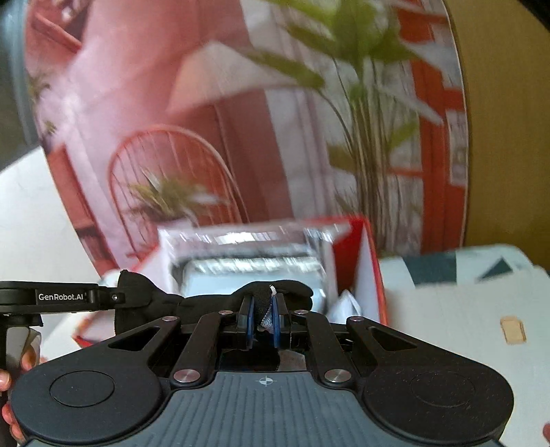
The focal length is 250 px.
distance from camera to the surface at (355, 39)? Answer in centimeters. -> 33 centimeters.
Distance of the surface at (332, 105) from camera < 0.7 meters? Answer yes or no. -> Yes.
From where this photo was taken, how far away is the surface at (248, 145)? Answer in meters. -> 0.50 meters.
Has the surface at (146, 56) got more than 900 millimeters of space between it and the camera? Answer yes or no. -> No.
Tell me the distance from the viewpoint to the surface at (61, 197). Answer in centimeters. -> 75 centimeters.
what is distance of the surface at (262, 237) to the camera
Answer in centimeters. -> 32 centimeters.
